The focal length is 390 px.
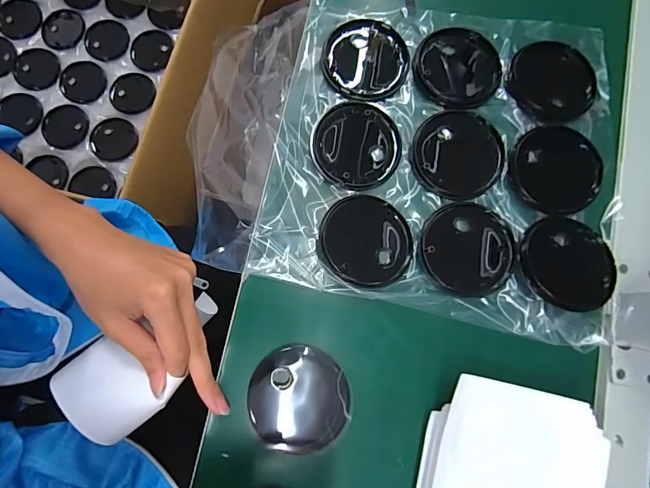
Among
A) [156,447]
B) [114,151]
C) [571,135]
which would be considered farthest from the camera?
[114,151]

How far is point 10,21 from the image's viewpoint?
665mm

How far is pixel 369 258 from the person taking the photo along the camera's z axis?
32.5 cm

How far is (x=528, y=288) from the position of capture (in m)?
0.328

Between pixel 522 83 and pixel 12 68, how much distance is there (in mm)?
798

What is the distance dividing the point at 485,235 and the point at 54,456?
44.9 centimetres

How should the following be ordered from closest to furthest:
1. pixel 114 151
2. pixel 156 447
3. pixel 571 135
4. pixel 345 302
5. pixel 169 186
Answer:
pixel 345 302, pixel 571 135, pixel 156 447, pixel 169 186, pixel 114 151

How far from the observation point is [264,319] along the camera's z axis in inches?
12.53

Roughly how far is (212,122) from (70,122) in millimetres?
409

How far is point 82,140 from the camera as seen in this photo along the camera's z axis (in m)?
0.633

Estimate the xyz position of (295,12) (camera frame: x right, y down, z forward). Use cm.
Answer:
(-2.8, -21.6, 36.6)

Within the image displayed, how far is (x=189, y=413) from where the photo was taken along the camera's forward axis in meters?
0.453

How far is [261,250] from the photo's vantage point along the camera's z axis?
0.321 m

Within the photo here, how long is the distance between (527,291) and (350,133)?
0.194 metres

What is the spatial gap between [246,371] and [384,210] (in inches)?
6.82

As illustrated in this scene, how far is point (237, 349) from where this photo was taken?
31.4 centimetres

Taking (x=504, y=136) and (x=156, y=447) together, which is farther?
(x=156, y=447)

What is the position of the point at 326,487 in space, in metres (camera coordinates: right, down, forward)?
(0.001, 0.191, 0.311)

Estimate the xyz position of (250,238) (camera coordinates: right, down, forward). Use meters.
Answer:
(-0.062, -0.004, 0.322)

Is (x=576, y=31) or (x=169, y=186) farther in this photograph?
(x=169, y=186)

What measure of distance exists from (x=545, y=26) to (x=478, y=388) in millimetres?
329

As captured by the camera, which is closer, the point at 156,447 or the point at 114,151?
the point at 156,447

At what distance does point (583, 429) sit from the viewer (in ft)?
0.991
